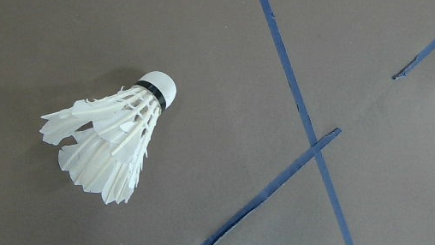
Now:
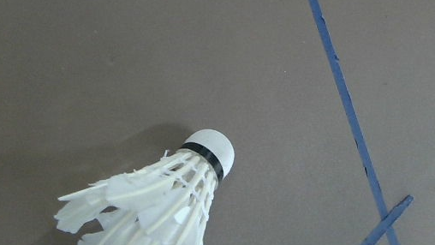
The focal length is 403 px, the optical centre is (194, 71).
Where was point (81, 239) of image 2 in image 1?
[61, 149]
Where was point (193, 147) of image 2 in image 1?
[143, 84]
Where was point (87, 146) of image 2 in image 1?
[63, 83]
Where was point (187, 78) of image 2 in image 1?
[140, 32]
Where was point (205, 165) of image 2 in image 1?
[151, 96]
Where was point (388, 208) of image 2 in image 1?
[317, 137]
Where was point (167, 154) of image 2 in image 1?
[123, 89]
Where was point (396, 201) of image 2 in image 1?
[325, 132]
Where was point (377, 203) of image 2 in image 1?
[307, 133]
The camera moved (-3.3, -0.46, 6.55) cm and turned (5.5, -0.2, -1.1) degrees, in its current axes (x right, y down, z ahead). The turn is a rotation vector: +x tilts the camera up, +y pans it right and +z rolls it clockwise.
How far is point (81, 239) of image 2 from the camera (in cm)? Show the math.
Match in image 1: (61, 149)
Lens distortion: small
With the camera's turn undone = (61, 149) rotated by (-5.5, 0.2, 1.1) degrees = (58, 187)
Disparity in y = 187 - 239 = -52 px
Pixels from centre = 187 - 71 = 116 px
Depth = (focal length * move down - pixels from centre * move ahead) / disparity = (403 * (-0.46) - 116 * 6.55) / (-52) = (-185.38 - 759.8) / (-52) = -945.18 / (-52) = 18.2 cm
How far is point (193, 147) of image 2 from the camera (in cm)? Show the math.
Match in image 1: (143, 84)
Lens distortion: small
With the camera's turn undone = (143, 84) rotated by (-5.5, 0.2, 1.1) degrees = (143, 122)
Disparity in x = 143 - 193 = -50 px
Pixels from centre = 143 - 194 = -51 px
Depth = (focal length * move right - pixels from centre * move ahead) / disparity = (403 * (-3.3) - (-51) * 6.55) / (-50) = (-1329.9 - (-334.05)) / (-50) = -995.85 / (-50) = 19.9 cm
